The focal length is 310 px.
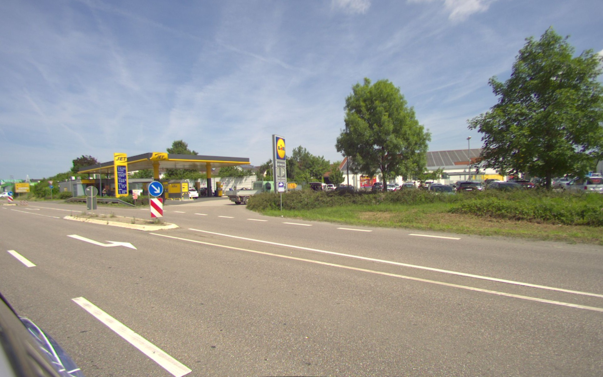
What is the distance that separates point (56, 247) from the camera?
29.5 feet

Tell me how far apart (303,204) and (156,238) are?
11.0m

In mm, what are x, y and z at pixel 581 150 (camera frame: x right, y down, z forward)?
(15536, -1960, 17103)

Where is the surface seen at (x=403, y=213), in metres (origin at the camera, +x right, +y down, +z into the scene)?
(5.37, 1.28, 15.80)

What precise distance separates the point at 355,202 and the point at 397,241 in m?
10.5

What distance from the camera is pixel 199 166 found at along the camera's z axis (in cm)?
4872

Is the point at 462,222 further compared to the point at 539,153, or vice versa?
the point at 539,153

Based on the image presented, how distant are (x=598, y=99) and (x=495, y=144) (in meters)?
5.49

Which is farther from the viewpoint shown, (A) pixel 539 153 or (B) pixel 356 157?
(B) pixel 356 157

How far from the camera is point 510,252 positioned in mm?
7008

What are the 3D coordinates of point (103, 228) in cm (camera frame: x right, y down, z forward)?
(-822, 171, 1332)

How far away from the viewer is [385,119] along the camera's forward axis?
1744 cm

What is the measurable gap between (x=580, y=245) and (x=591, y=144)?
12.2m

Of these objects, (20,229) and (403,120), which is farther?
(403,120)

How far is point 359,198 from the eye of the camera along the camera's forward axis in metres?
19.4

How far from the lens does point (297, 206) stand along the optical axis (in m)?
20.2

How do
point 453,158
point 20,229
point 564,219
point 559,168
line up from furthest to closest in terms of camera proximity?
point 453,158, point 559,168, point 20,229, point 564,219

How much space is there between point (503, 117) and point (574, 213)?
7.82 metres

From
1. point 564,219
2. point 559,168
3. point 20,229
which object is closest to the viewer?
point 564,219

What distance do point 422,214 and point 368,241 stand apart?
6.98 metres

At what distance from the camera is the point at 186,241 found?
945 centimetres

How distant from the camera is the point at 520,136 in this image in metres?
17.0

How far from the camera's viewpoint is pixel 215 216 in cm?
1968
